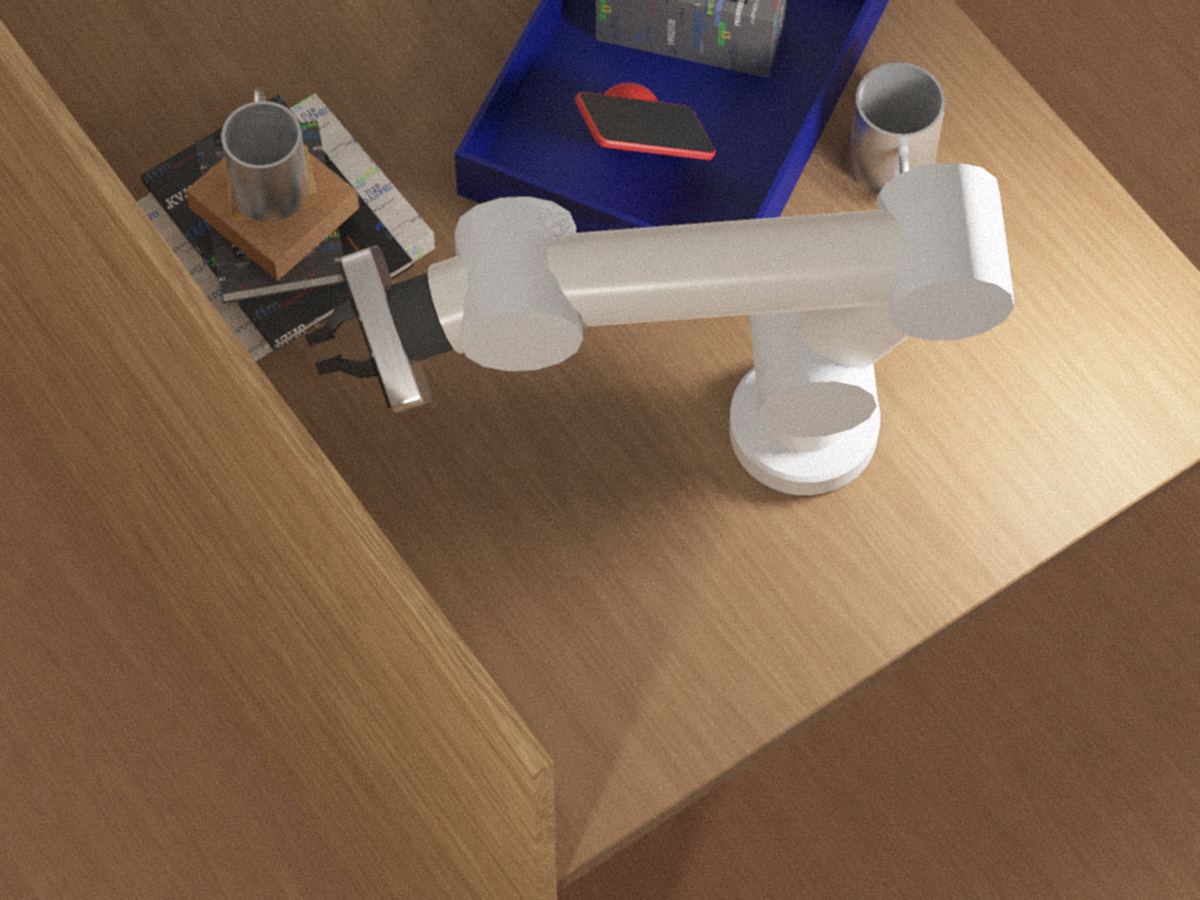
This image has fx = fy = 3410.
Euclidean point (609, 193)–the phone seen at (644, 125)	0.1 meters.
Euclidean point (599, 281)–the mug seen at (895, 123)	0.6 meters.
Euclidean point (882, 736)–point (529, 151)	1.0 meters.
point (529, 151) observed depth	3.4 meters.
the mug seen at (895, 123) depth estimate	3.4 meters.
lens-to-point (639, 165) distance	3.4 meters.
